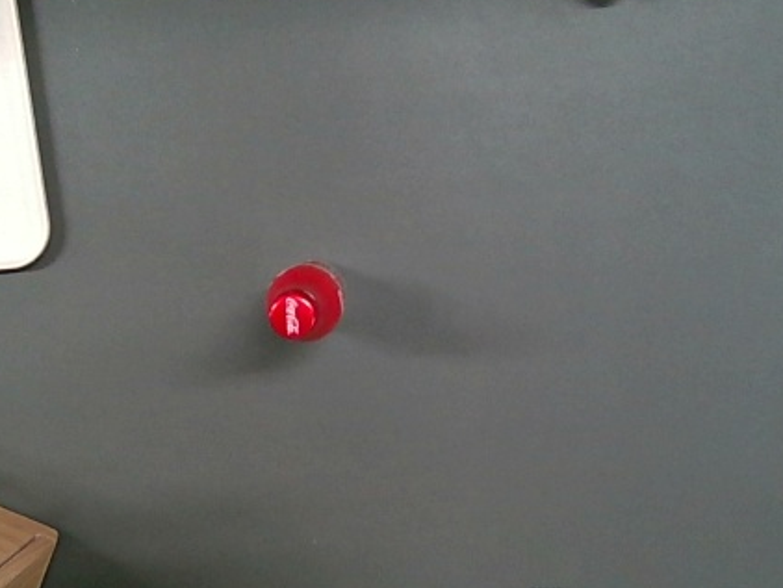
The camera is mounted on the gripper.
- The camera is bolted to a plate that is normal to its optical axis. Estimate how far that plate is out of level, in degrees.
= 4
